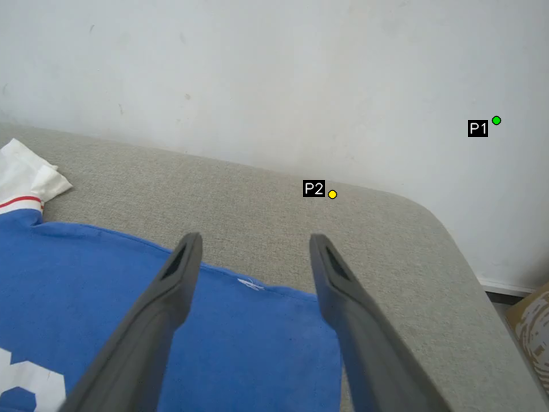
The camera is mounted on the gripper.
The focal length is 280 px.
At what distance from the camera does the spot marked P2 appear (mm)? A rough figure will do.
approx. 426 millimetres
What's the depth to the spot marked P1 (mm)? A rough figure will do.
approx. 488 millimetres
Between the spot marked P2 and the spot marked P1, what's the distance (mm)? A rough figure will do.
approx. 323 millimetres
